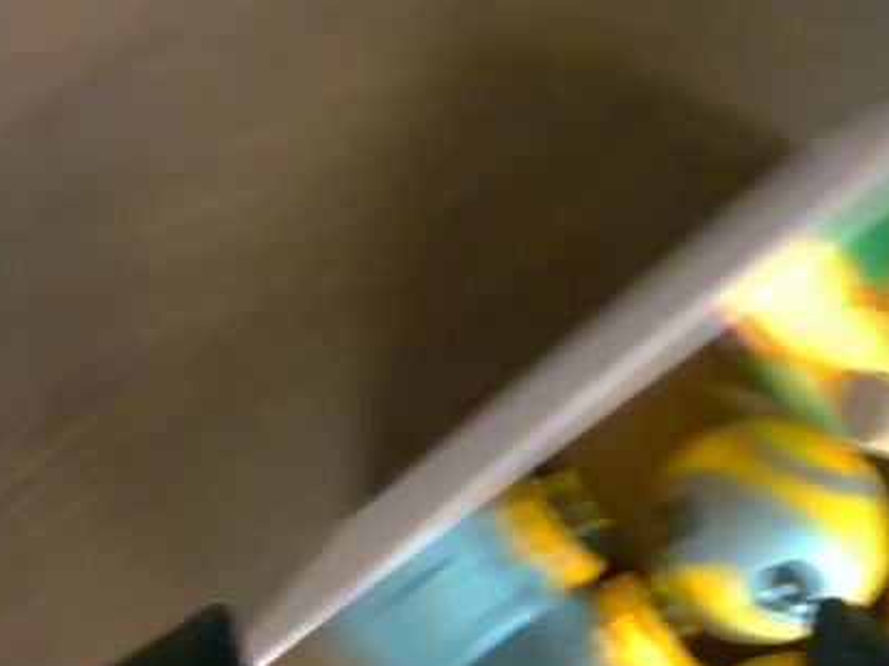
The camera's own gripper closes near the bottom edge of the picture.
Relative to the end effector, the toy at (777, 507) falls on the right.
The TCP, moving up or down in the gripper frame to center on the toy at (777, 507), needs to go 3.0 centimetres down.
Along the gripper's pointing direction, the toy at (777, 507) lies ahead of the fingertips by 7.2 centimetres.
